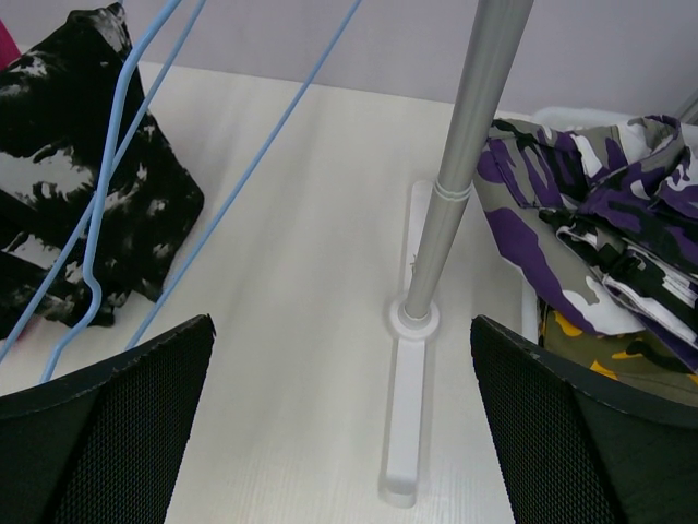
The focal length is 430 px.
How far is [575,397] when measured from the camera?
82mm

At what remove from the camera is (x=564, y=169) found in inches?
18.03

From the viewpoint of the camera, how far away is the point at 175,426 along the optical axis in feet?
0.381

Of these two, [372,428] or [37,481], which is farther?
[372,428]

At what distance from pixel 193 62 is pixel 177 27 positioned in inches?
2.24

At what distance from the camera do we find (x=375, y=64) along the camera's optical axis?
2.008ft

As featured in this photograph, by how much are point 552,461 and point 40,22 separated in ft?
2.824

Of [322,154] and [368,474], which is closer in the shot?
[368,474]

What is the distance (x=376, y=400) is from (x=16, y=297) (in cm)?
34.3

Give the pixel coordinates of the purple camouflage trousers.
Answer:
[578, 207]

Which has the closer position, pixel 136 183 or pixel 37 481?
pixel 37 481

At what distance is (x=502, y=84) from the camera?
0.622 feet

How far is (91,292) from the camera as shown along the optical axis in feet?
1.379

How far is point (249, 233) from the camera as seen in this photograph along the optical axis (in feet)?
1.778

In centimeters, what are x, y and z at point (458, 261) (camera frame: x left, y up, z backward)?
(-13.5, 0.5, -52.8)

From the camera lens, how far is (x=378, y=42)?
0.579 m

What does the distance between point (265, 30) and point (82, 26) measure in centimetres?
28.9

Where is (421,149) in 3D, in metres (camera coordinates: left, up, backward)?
(-0.103, 0.166, -0.607)
